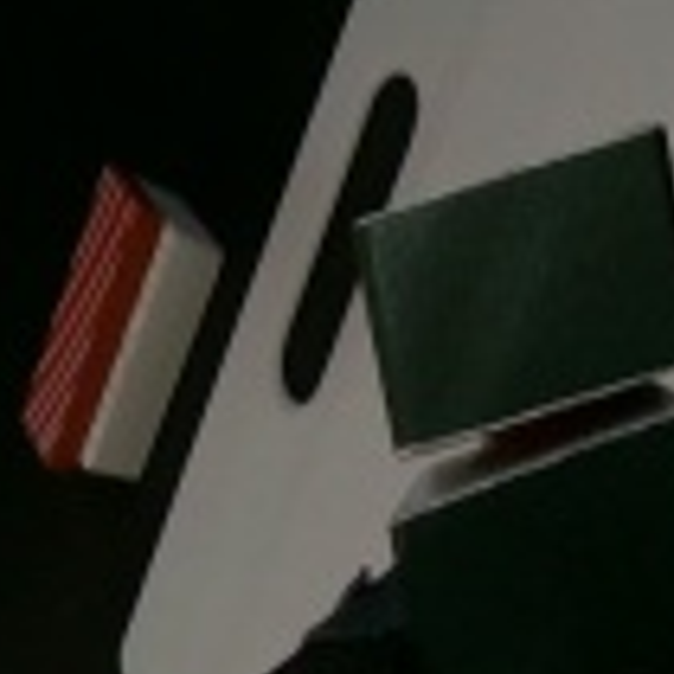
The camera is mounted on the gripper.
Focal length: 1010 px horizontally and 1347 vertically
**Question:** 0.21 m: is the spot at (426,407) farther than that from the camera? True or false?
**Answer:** False

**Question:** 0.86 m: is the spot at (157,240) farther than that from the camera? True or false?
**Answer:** False

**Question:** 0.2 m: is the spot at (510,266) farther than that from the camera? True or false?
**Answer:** False

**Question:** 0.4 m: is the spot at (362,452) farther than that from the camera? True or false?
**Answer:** False

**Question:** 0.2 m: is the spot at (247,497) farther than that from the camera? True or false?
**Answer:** True

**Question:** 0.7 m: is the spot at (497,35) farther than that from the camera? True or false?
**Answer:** False

